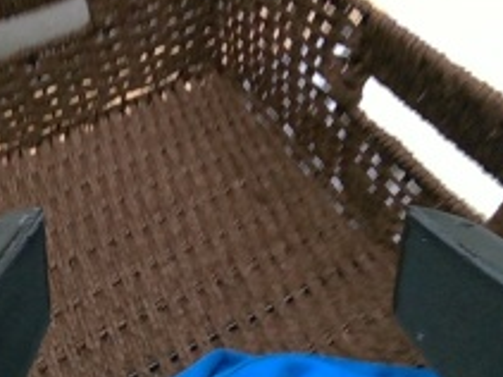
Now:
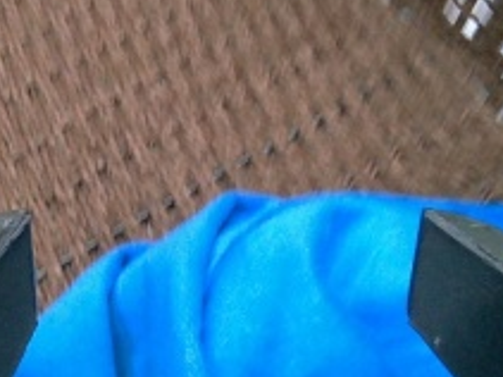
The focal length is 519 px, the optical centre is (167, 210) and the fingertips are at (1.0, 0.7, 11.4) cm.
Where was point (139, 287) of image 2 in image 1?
out of view
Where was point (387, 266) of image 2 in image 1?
out of view
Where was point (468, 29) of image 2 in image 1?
[395, 237]
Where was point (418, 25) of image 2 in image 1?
[361, 231]
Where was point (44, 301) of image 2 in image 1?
out of view
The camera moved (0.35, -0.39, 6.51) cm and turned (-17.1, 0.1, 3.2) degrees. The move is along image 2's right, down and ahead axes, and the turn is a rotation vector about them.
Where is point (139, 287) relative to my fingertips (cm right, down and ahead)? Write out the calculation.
Same point in image 1: out of view, so can't triangulate
Depth by eye ~ 12.1 cm
Right of the camera = (x - centre x) * depth / focal length = (139 - 167) * 12.1 / 519 = -0.7 cm
Down from the camera = (y - centre y) * depth / focal length = (287 - 210) * 12.1 / 519 = 1.8 cm
Offset = (right, down, depth) - fingertips = (-0.7, 1.8, 12.1) - (1.0, 0.7, 11.4) = (-1.7, 1.1, 0.7) cm
If I closed now, would that point be between the fingertips? maybe
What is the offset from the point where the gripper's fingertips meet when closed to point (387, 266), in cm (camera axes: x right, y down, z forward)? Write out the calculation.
Same point in image 1: out of view, so can't triangulate
Depth by eye ~ 12.5 cm
Right of the camera = (x - centre x) * depth / focal length = (387 - 167) * 12.5 / 519 = 5.3 cm
Down from the camera = (y - centre y) * depth / focal length = (266 - 210) * 12.5 / 519 = 1.3 cm
Offset = (right, down, depth) - fingertips = (5.3, 1.3, 12.5) - (1.0, 0.7, 11.4) = (4.3, 0.6, 1.1) cm
If I closed now, would that point be between the fingertips? maybe
